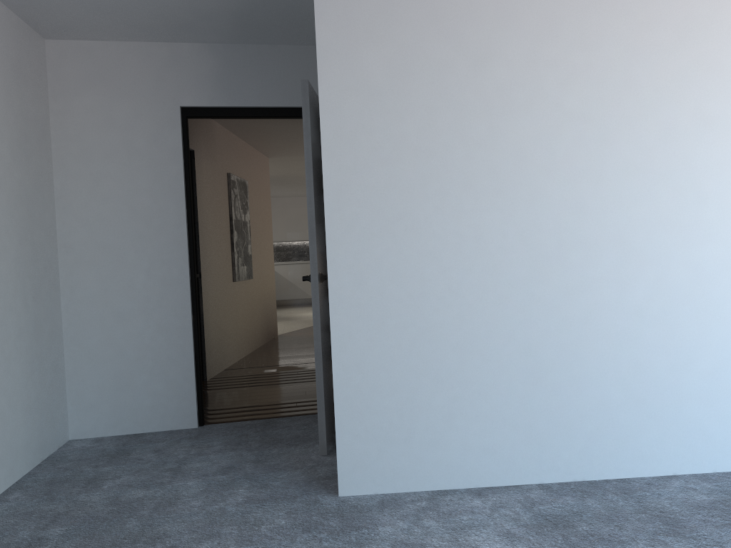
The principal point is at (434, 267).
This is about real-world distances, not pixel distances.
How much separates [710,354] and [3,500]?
3.38 metres

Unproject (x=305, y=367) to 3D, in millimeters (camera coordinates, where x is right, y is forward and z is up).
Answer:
(-1271, 6165, -983)

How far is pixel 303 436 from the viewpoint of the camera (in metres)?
3.80

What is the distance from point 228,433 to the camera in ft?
12.9

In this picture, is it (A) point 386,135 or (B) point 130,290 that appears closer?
(A) point 386,135

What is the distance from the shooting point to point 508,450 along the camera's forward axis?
2.86 metres

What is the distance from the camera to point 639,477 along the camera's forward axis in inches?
114

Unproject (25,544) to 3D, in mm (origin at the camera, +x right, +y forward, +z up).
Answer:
(-1610, 2469, -1090)

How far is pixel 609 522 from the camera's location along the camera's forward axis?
2.43 metres

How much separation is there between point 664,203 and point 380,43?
147 cm

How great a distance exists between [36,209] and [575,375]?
10.3ft

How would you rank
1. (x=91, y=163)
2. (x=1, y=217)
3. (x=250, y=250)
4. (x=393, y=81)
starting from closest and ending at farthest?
(x=393, y=81) < (x=1, y=217) < (x=91, y=163) < (x=250, y=250)

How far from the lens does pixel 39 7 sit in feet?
11.2

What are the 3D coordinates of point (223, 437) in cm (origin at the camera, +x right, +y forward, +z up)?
(-130, 384, -104)

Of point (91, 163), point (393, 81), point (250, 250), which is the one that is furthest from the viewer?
point (250, 250)

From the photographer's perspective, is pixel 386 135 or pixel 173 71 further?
pixel 173 71

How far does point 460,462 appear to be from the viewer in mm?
2846

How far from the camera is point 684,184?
2869mm

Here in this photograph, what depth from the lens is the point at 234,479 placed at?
10.2 feet

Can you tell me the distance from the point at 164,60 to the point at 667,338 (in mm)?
3447

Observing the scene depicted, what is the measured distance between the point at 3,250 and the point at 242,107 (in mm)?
1652

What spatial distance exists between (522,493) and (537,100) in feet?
5.73

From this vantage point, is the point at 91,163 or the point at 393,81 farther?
the point at 91,163
